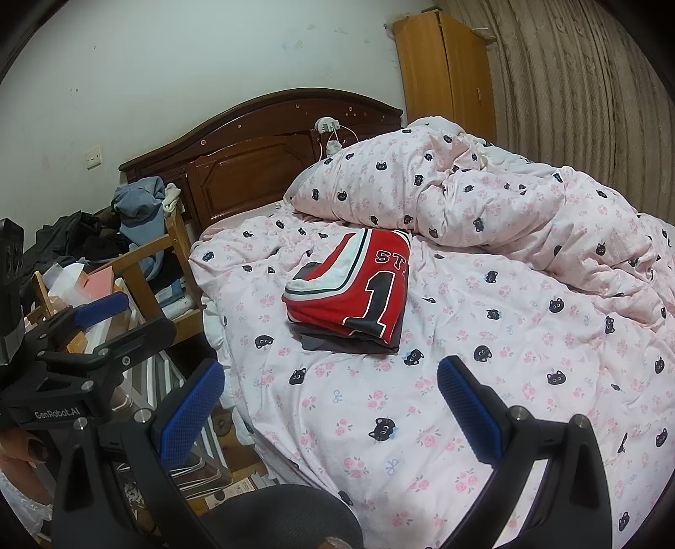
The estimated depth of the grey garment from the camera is 38 centimeters.
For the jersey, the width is 19 centimeters.
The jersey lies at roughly 40 centimeters from the camera.
